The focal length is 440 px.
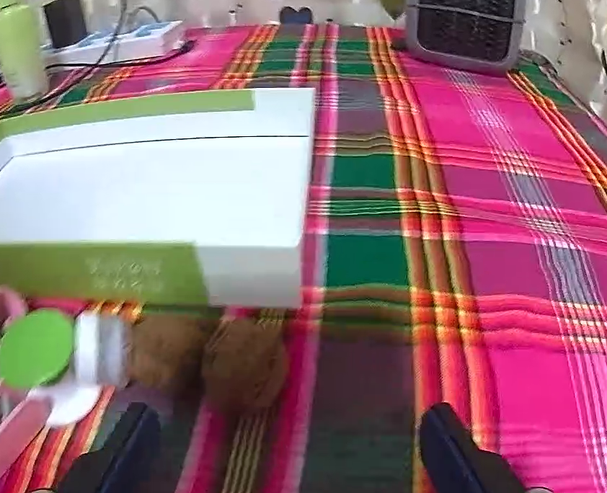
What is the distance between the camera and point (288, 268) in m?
0.17

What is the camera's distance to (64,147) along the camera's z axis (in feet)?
0.95

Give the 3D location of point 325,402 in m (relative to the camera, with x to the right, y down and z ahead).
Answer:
(0.008, 0.054, 0.147)

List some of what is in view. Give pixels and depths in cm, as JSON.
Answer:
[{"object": "small grey heater", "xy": [469, 4], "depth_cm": 35.7}]

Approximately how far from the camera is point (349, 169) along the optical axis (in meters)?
0.26

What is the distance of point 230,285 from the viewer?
0.568 ft

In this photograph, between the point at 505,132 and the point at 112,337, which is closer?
the point at 112,337

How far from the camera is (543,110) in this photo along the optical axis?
1.128ft

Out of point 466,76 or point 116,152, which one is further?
point 466,76

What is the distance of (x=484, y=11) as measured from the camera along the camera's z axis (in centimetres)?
35.6

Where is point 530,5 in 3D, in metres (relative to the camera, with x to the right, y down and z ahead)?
(0.332, -0.362, 0.520)

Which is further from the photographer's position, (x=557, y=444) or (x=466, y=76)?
(x=466, y=76)

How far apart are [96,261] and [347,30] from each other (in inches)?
18.17

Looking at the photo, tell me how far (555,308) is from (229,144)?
21.2cm

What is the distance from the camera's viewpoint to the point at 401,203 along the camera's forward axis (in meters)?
0.23

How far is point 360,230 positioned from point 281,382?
93 mm

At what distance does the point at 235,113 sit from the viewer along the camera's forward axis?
0.28m

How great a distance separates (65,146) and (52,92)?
0.18 m
